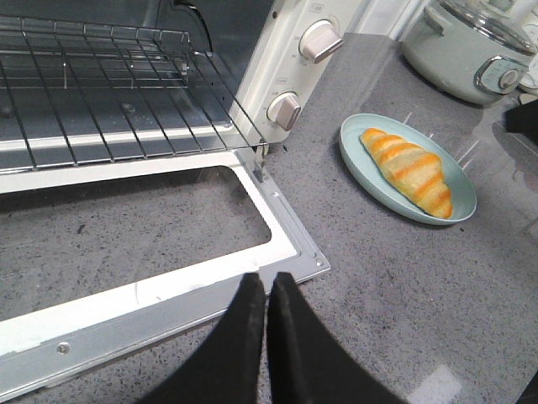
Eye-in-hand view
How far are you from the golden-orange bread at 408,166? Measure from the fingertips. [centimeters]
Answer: approx 43.5 centimeters
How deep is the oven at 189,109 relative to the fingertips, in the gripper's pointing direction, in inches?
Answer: The oven at 189,109 is 13.1 inches ahead.
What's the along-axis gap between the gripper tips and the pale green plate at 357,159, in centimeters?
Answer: Still 40.4 centimeters.
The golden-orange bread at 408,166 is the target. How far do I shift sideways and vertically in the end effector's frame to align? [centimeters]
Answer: The gripper should go 17.7 centimeters right and 8.6 centimeters down.
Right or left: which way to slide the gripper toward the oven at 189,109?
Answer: Easy: left.
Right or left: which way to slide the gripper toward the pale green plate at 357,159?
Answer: From what I can see, right.
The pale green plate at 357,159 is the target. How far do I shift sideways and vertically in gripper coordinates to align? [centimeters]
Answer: In the gripper's own frame, pointing the fingers straight at the pale green plate at 357,159 calls for a shift of 11.8 centimeters right and 8.1 centimeters down.
